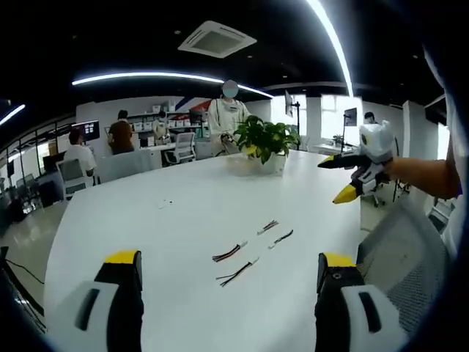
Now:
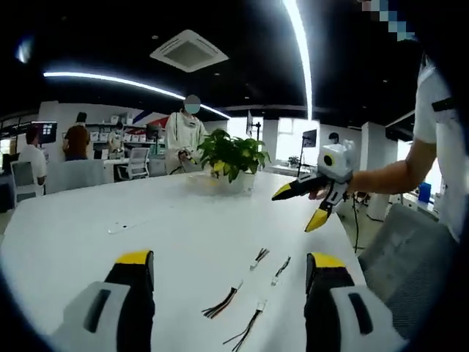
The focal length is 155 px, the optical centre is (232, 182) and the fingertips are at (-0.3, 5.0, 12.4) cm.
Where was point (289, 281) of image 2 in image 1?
[284, 248]
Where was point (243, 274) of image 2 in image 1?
[249, 237]
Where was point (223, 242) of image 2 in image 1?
[244, 213]
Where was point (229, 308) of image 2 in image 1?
[231, 258]
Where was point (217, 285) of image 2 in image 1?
[228, 242]
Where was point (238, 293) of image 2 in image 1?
[241, 249]
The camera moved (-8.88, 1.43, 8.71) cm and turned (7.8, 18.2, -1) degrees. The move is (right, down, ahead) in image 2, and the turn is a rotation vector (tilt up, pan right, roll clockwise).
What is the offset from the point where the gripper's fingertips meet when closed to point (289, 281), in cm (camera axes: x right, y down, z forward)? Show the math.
Same point in image 1: (284, 248)
Lens distortion: too large to triangulate
Estimated depth ≈ 22.1 cm
Right of the camera ≈ 10.2 cm
Down from the camera ≈ 17.6 cm
Offset = (right, down, depth) − fingertips = (10.2, 17.6, 22.1) − (-0.3, 5.0, 12.4) = (10.5, 12.6, 9.7) cm
Is that point where the fingertips would close? no
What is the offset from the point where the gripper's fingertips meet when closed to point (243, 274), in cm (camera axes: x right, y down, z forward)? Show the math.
Same point in image 1: (249, 237)
Lens distortion: significant, but it mostly cancels in the depth
With the camera's turn undone = (249, 237) rotated by (-7.8, -18.2, 1) degrees = (197, 263)
Parallax in x = 197 − 243 = -46 px
Pixels from centre = 197 − 232 = -35 px
Depth = (focal length × move right − pixels from centre × move ahead) ÷ parallax = (155 × (-8.88) − (-35) × 8.71) ÷ (-46) = (-1376.4 − (-304.85)) ÷ (-46) = -1071.55 ÷ (-46) = 23.3 cm
Right of the camera ≈ 1.9 cm
Down from the camera ≈ 16.0 cm
Offset = (right, down, depth) − fingertips = (1.9, 16.0, 23.3) − (-0.3, 5.0, 12.4) = (2.2, 11.0, 10.9) cm
Is that point where the fingertips would close? no
